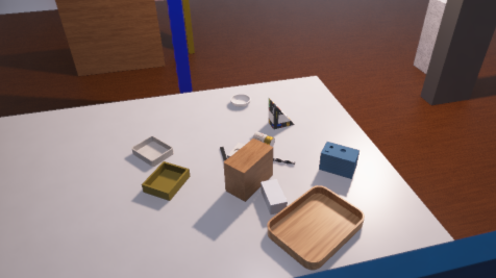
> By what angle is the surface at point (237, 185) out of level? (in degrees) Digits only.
90
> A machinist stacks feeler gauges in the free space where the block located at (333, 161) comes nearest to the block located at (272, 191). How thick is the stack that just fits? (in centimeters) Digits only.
14
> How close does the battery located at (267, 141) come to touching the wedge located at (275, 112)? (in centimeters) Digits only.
6
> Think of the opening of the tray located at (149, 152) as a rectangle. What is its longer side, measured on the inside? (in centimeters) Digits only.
9
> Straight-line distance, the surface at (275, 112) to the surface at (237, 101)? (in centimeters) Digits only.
22
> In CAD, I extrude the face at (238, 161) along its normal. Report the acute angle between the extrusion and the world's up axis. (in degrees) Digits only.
1
